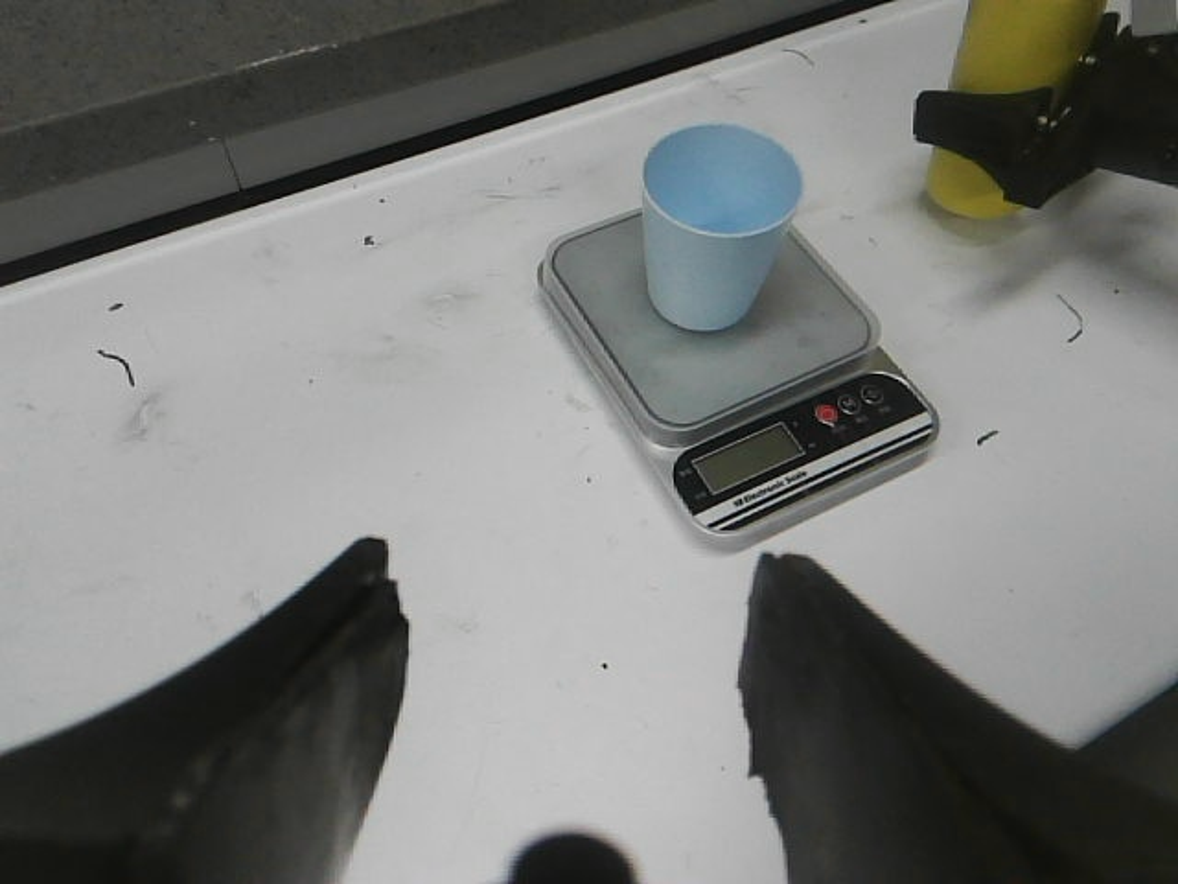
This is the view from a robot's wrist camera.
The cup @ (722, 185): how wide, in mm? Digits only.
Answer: 67
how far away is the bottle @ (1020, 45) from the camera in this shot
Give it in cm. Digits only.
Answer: 45.7
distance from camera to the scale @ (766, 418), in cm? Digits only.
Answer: 45.6
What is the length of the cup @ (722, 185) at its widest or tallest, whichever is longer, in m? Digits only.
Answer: 0.099
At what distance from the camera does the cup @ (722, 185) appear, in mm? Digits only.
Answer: 457
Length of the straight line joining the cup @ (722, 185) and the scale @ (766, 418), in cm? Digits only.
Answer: 12.0
